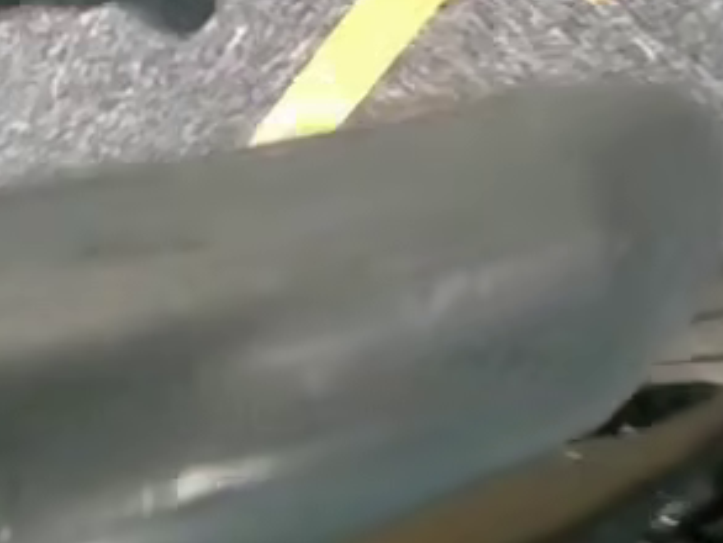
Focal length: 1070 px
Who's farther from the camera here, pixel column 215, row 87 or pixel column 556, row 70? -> Pixel column 215, row 87.
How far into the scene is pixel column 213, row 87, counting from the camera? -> About 653 millimetres.
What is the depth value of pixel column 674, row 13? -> About 534 millimetres.
